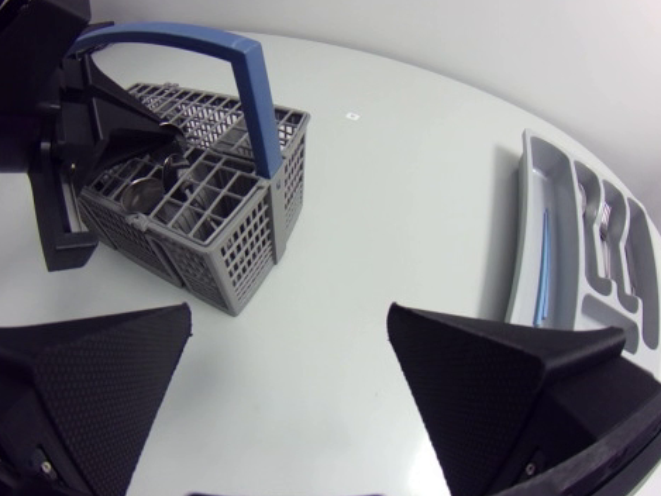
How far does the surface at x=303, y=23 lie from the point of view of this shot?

Maybe 593 millimeters.

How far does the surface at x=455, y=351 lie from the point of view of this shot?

Maybe 76 millimeters.

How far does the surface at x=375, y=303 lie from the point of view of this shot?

Maybe 292 millimeters.

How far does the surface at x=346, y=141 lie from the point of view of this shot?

Maybe 413 millimeters.

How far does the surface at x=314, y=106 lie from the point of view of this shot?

Maybe 454 millimeters.

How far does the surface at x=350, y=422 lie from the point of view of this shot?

Maybe 231 millimeters.

